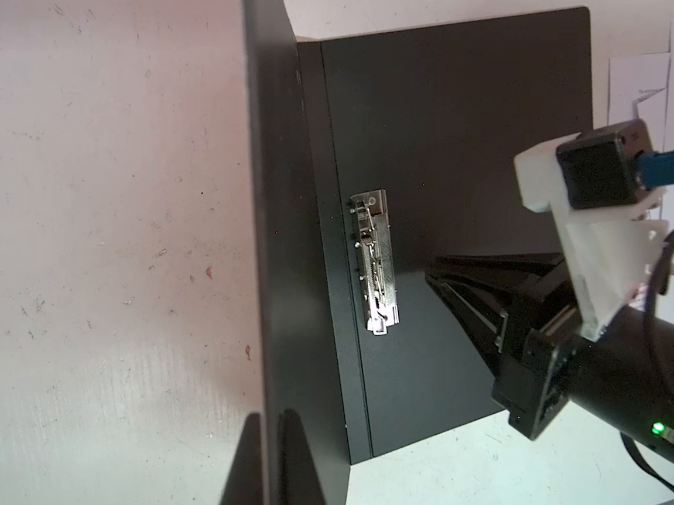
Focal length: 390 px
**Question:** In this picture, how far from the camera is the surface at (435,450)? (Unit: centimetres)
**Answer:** 37.0 centimetres

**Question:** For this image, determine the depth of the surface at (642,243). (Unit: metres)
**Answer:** 0.223 metres

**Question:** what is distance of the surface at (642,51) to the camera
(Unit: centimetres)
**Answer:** 37.7 centimetres

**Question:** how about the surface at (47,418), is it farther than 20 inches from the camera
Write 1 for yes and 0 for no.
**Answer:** 0

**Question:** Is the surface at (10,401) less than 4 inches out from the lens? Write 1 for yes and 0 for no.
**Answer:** 0

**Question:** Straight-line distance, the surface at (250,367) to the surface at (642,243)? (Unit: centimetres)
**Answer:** 23.4 centimetres

